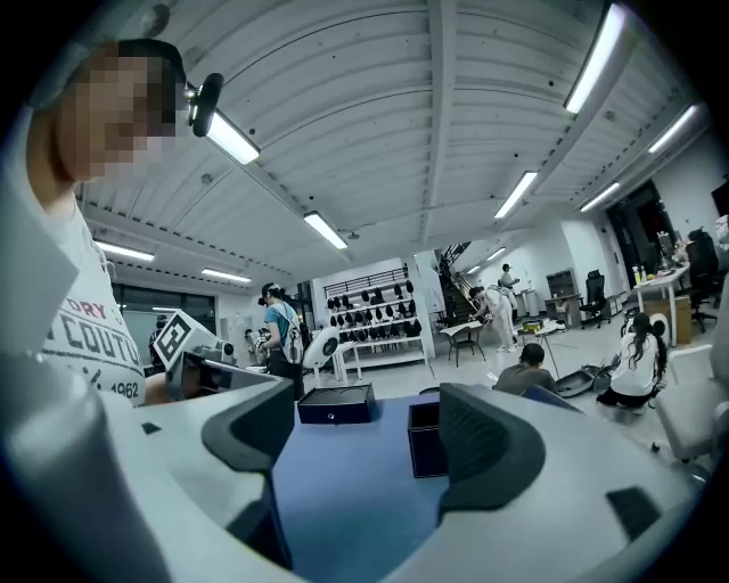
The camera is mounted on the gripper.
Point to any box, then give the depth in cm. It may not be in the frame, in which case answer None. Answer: (334, 404), 47 cm
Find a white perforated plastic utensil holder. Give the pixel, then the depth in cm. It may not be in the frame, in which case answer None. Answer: None
